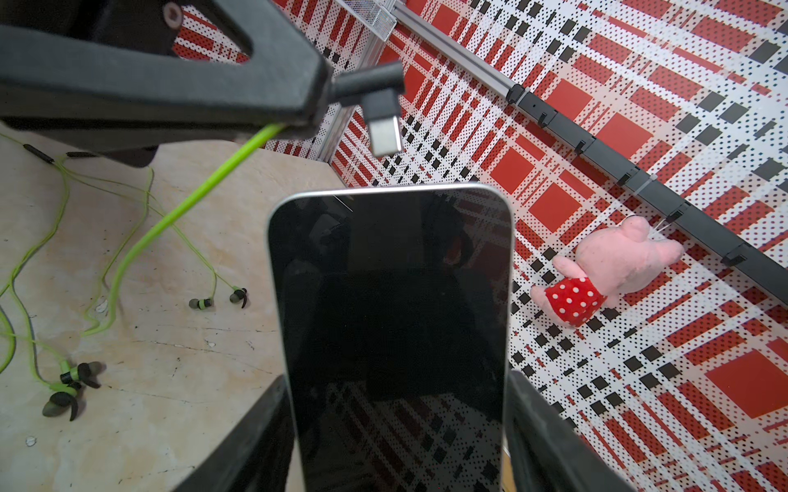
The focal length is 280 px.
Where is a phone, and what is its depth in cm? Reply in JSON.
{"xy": [392, 262], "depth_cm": 8.0}
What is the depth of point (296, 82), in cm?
6.3
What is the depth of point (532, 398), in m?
0.080
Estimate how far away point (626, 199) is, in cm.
48.1
